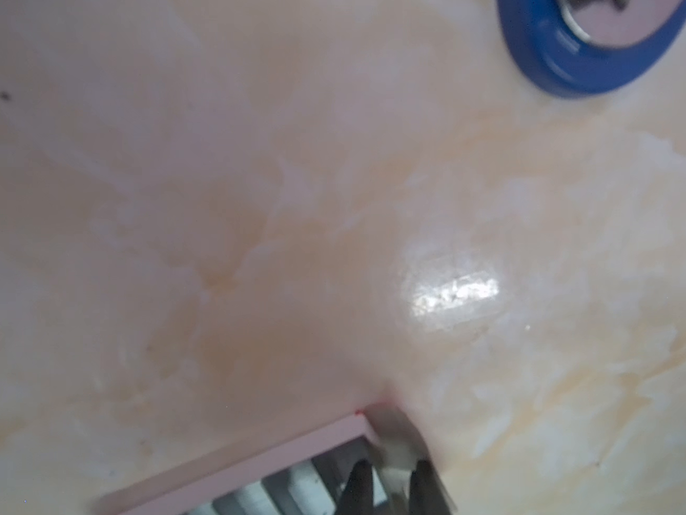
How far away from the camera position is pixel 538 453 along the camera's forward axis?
103 mm

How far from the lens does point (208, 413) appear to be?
88 mm

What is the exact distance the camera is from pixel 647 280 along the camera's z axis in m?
0.085

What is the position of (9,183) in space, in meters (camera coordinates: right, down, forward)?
(-0.056, -0.012, 0.070)

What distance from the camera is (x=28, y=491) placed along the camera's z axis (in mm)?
92

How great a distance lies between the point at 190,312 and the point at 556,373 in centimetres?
9.6

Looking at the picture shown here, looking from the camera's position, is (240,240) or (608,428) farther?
(608,428)

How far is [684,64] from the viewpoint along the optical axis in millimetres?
68

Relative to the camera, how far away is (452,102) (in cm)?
6.9

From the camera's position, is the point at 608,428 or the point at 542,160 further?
the point at 608,428

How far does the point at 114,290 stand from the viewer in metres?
0.077

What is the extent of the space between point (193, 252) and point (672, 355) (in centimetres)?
13.5

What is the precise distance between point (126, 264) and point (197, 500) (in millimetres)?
58

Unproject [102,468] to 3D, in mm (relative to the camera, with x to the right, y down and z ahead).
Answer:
(-57, 48, 91)

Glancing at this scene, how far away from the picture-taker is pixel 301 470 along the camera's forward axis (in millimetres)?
91

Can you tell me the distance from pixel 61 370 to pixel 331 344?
56 mm

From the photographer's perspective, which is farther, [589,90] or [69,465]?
[69,465]

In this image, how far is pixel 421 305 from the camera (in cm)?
8.3

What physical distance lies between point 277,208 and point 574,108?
0.065 m

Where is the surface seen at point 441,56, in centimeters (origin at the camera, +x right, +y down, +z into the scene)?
(1.9, -3.5, 6.6)

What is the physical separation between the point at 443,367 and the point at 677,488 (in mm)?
122
